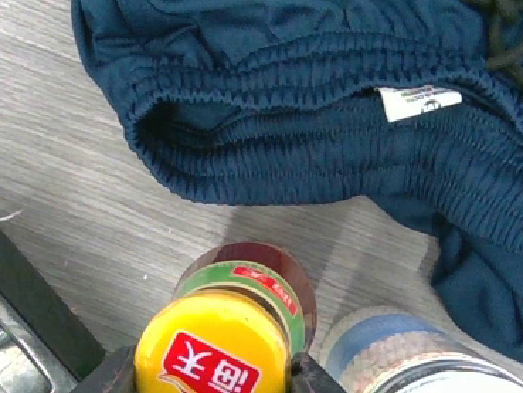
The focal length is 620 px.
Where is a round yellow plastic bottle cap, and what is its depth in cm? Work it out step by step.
Pixel: (210, 361)
Opposite edges: (136, 369), (287, 369)
Size in pixels = 287 - 136 = 151 px
Physical size: about 3.1 cm
Depth = focal length * physical size / size in pixels = 620 * 3.1 / 151 = 12.7 cm
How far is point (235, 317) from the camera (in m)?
0.12
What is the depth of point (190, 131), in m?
0.30
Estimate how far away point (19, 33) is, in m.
0.32
